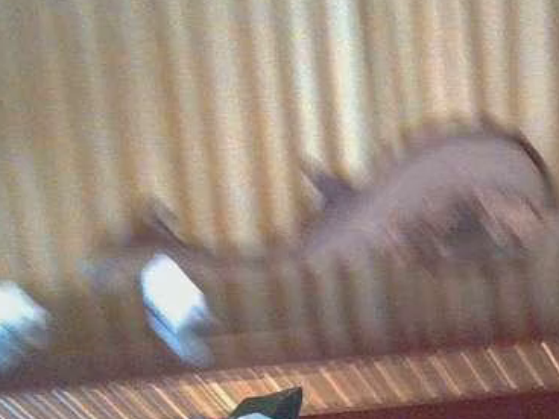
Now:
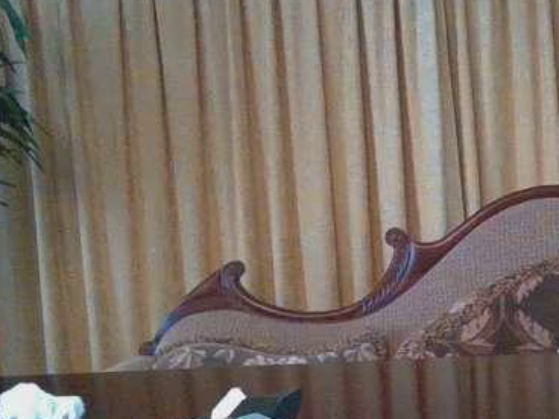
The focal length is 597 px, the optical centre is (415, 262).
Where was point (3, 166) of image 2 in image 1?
out of view
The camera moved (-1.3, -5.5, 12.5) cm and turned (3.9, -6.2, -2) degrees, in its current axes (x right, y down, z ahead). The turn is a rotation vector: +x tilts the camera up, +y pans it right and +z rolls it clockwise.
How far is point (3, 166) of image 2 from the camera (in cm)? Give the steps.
In image 1: out of view, so can't triangulate
Depth ≈ 255.9 cm
